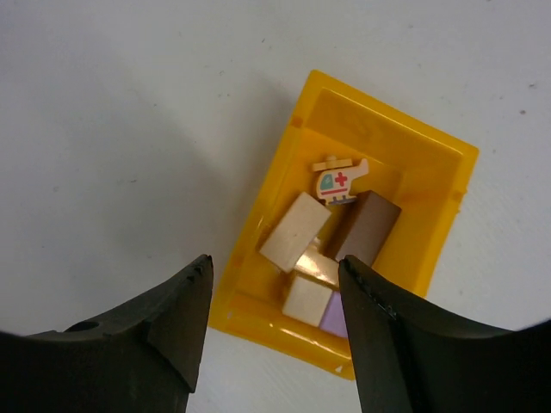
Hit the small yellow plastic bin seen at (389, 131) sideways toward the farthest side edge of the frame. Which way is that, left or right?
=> Left
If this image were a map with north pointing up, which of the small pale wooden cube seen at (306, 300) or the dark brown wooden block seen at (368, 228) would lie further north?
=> The dark brown wooden block
